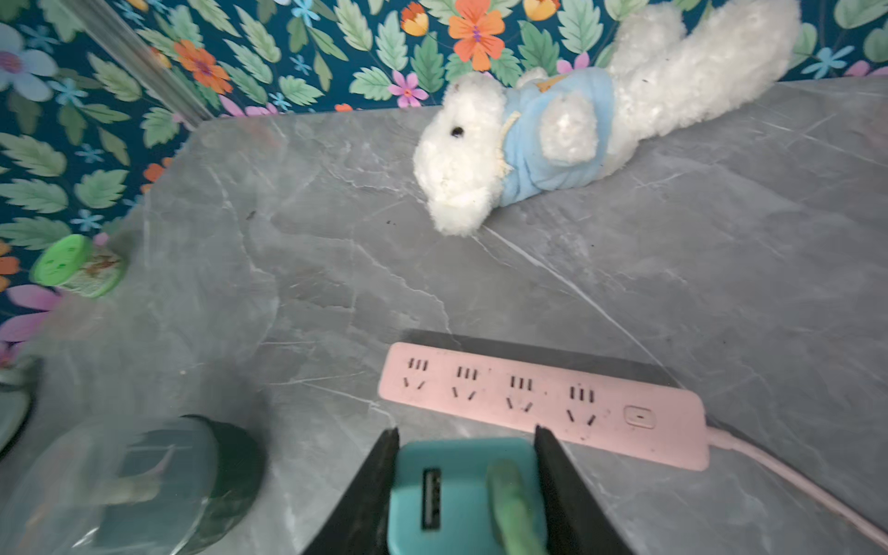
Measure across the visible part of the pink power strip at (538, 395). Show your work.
Physical size ≈ 22.2 cm
Edge pixels: (386, 360), (706, 434)
Size in the image = √((706 - 386)² + (434 - 360)²) = 328 px
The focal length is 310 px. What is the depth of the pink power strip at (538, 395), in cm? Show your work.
Depth = focal length · physical size / size in the image = 310 · 22.2 / 328 = 21.0 cm
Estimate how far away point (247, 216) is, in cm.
43.8
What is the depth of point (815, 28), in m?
0.29
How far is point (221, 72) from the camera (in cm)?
52.6
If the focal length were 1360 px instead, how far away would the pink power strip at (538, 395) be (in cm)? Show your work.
Depth = focal length · physical size / size in the image = 1360 · 22.2 / 328 = 92.0 cm
